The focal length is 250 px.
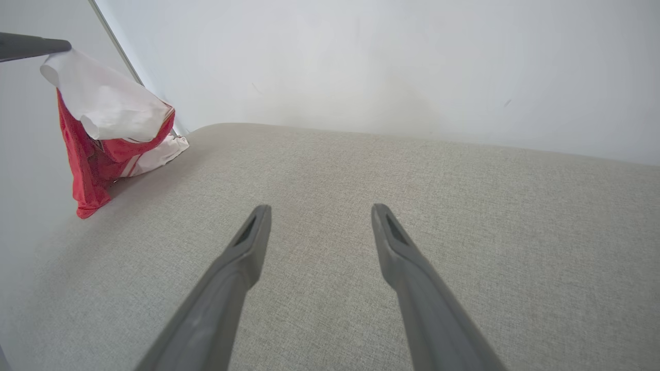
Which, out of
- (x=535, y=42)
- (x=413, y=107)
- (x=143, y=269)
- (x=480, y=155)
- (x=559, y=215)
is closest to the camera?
(x=559, y=215)

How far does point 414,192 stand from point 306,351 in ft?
0.574

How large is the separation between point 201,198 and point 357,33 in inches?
15.13

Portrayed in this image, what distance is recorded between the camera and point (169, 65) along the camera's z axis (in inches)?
29.89

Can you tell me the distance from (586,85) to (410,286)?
1.547 ft

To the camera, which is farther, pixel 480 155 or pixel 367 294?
pixel 480 155

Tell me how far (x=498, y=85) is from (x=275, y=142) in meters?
0.375

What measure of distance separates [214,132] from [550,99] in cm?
59.7

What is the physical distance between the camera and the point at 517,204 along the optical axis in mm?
231

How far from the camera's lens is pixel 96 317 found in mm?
233

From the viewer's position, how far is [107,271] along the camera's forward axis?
0.886ft

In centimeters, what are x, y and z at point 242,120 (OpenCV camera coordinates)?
(-26.4, -19.3, 76.0)

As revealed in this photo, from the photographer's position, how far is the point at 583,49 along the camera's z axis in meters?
0.320

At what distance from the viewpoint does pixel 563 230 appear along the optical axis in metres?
0.202

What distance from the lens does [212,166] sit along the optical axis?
0.387m

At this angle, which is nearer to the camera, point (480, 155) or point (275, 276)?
point (275, 276)

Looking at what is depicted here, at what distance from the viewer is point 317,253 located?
22.6 cm

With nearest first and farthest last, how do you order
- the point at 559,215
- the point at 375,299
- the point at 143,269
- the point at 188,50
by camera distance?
the point at 375,299 < the point at 559,215 < the point at 143,269 < the point at 188,50

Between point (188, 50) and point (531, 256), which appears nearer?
point (531, 256)

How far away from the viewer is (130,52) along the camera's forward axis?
0.789 metres

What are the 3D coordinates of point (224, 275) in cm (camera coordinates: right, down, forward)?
(-3.0, 2.6, 7.1)

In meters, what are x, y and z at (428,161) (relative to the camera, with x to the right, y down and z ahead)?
(0.122, -0.028, 0.310)

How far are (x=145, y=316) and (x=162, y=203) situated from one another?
162mm
